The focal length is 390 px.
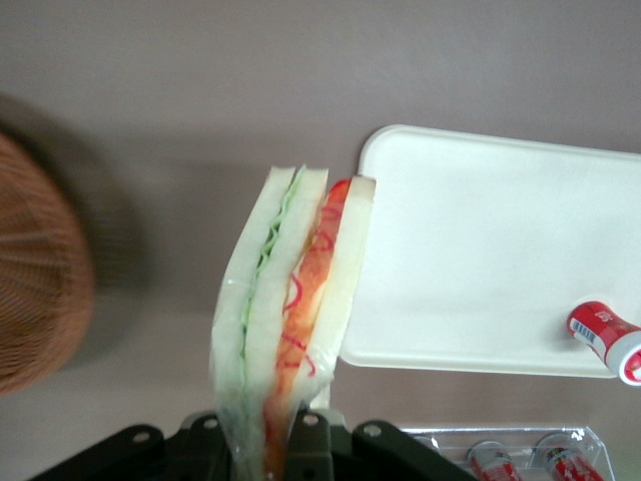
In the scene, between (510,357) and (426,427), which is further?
(426,427)

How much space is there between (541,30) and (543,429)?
1.545ft

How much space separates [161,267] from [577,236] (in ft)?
1.423

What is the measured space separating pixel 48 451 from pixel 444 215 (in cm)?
54.1

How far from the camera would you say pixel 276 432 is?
0.113 meters

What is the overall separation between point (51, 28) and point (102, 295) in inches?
9.59

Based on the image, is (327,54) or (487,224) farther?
(487,224)

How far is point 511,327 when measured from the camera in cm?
44.3

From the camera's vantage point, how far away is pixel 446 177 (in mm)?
377

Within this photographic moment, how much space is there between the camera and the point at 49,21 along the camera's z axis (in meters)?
0.314

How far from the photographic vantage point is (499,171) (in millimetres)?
378

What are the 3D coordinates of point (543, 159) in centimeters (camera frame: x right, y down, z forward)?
(21.4, -8.3, 37.6)

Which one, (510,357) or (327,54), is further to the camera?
(510,357)

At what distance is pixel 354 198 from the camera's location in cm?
15.5

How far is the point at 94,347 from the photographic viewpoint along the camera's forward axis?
0.422 metres

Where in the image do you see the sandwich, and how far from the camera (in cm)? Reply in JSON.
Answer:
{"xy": [285, 332], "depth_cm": 12.5}

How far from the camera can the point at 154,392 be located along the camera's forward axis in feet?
1.472

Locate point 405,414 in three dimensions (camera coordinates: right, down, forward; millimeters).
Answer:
(102, 211, 483)
